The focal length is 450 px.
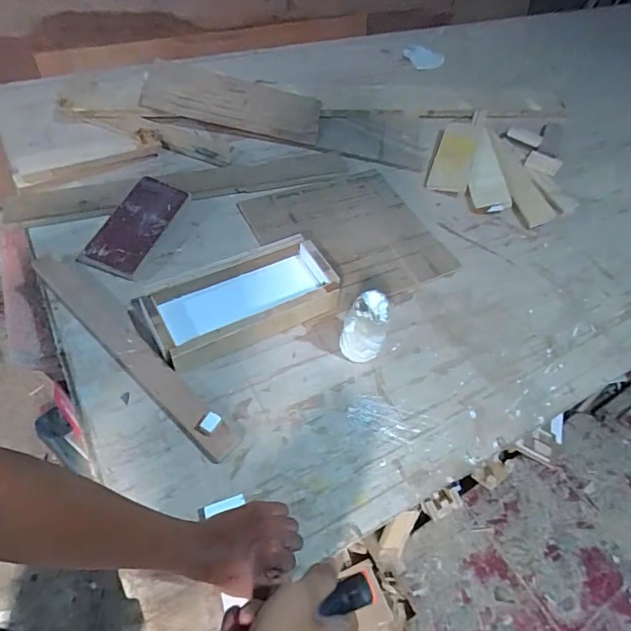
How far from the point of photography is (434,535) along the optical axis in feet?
3.563

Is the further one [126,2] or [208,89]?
[126,2]

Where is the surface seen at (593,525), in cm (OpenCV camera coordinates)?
(70.5, 53.4, 113.2)

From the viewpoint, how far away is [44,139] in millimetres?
845

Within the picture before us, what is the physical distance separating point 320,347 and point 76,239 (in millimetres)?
439

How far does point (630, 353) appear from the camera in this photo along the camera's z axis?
0.741m

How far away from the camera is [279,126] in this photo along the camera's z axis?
94.2 centimetres

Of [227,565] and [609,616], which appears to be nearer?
[227,565]

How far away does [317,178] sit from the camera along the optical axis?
87.4 centimetres

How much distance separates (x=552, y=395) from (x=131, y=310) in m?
0.656

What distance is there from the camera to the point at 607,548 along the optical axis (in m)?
1.102

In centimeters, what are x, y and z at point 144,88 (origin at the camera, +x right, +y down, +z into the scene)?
(-35.9, -47.6, 93.5)

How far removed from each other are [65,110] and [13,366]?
34.09 inches

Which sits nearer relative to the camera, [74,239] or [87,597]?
[74,239]

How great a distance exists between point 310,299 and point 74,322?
13.71 inches

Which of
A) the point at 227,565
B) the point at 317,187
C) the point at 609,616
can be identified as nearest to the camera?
the point at 227,565

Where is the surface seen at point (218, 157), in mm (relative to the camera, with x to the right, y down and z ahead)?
(-190, -312, 878)

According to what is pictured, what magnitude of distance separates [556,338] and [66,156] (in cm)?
92.2

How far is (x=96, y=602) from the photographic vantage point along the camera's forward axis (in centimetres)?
104.3

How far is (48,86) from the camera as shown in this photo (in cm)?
92.6

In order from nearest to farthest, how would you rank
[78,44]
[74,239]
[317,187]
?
[74,239]
[317,187]
[78,44]

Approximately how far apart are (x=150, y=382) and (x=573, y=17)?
967 millimetres

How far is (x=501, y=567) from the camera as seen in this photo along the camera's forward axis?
1.061 metres
